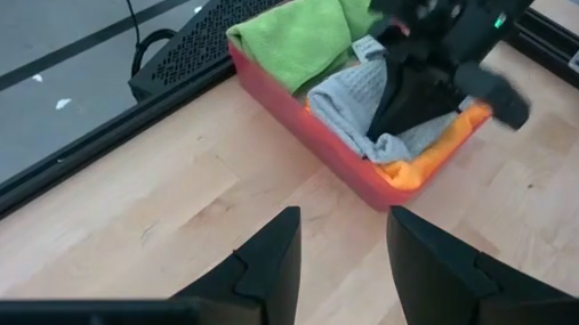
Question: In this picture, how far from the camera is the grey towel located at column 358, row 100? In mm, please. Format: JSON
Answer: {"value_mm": 341}

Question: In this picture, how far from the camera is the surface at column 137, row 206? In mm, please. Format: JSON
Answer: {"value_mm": 360}

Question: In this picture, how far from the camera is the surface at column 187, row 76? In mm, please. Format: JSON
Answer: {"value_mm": 418}

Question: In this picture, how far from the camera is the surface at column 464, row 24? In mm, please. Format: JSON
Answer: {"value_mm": 268}

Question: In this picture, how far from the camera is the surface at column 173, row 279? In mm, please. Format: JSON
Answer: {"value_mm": 329}

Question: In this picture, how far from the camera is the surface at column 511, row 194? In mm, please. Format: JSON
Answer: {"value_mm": 389}

